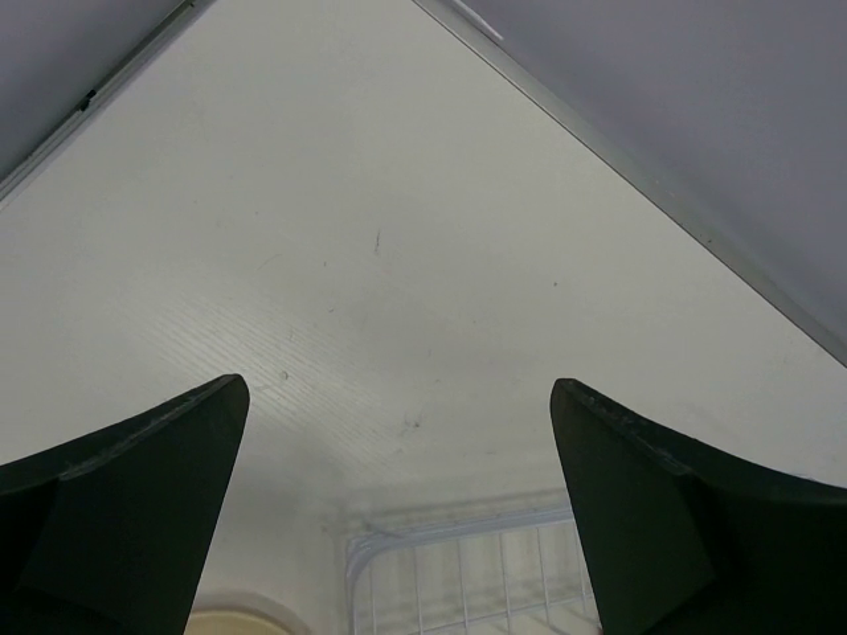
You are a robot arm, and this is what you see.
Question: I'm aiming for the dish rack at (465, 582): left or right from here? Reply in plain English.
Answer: Relative to my fingers, the dish rack at (465, 582) is on my right.

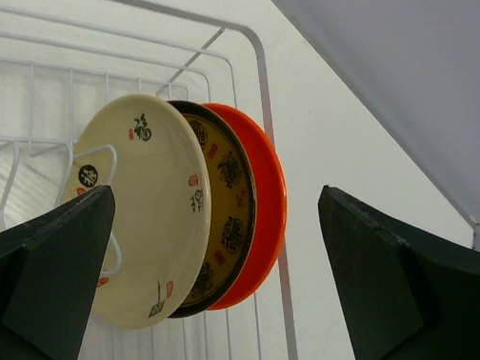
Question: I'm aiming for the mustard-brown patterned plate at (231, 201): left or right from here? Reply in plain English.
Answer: Relative to my fingers, the mustard-brown patterned plate at (231, 201) is on my right.

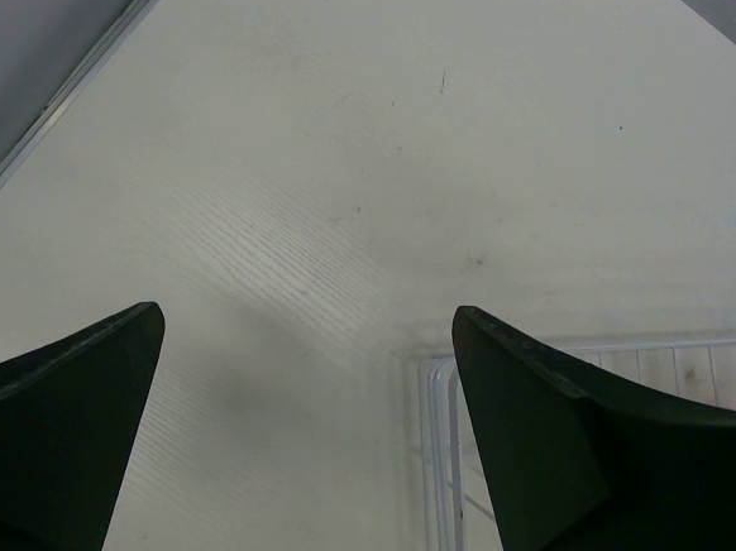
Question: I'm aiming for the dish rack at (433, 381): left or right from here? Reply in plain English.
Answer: Relative to my fingers, the dish rack at (433, 381) is on my right.

